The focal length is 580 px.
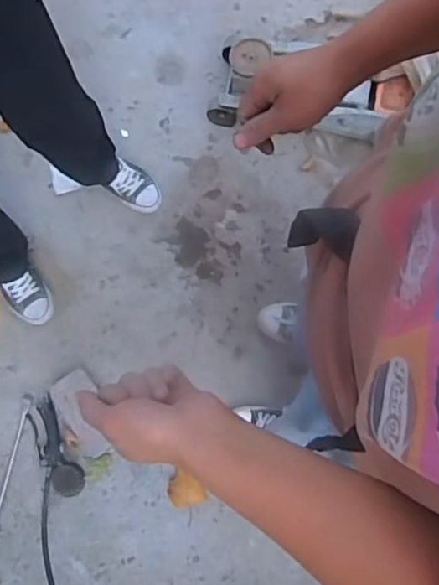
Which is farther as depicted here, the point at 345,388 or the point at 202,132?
the point at 202,132

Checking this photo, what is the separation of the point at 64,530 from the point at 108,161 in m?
0.850

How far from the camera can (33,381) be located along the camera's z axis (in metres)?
1.353

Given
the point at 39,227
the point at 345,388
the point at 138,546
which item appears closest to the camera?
the point at 345,388

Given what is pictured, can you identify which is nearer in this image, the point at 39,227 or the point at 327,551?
the point at 327,551

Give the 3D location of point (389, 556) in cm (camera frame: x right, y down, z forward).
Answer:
(10.0, 15.6, 34.0)

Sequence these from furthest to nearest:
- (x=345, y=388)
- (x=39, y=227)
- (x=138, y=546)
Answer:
(x=39, y=227) > (x=138, y=546) > (x=345, y=388)

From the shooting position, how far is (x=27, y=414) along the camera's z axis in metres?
1.330

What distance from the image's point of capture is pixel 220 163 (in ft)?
5.035

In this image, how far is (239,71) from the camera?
1.411 metres

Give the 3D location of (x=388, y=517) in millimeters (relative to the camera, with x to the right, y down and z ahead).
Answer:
(104, 140, 356)

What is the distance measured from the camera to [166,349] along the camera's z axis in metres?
1.400

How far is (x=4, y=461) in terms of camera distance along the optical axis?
1.304 m

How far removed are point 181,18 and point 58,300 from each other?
85.6 cm

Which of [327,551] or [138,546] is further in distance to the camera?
[138,546]

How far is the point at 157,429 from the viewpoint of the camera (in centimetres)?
41.6

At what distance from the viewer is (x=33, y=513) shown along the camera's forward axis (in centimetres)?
126.9

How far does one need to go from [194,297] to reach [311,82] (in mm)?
967

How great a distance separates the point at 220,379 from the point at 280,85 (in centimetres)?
96.3

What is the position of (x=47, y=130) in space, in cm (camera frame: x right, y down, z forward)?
(-34.0, -31.7, 115.9)

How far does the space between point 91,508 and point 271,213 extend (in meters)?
0.832

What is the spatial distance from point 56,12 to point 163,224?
0.658 meters

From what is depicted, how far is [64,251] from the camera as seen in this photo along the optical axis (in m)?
1.443
